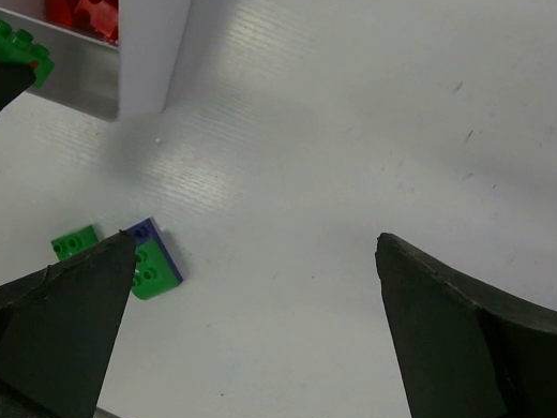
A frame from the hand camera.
From the viewpoint of this photo, the held green brick at pixel column 12, row 47 is 0.23 m away.
From the viewpoint of this photo, the tray at pixel column 159, row 31 is 0.27 m away.
From the viewpoint of this photo, the spot at pixel column 555, row 135 is 0.30 m away.
From the viewpoint of this photo, the spot at pixel column 66, row 118 is 0.35 m away.
